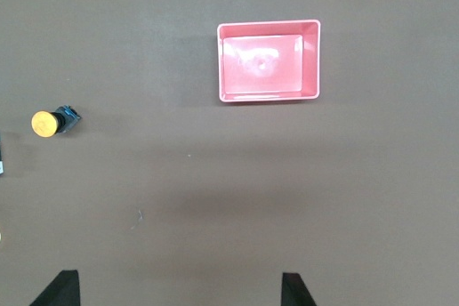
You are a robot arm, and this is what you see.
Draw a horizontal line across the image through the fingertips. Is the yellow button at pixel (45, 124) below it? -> no
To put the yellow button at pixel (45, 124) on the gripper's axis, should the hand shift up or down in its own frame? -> up
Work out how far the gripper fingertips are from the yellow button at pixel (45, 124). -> roughly 424mm
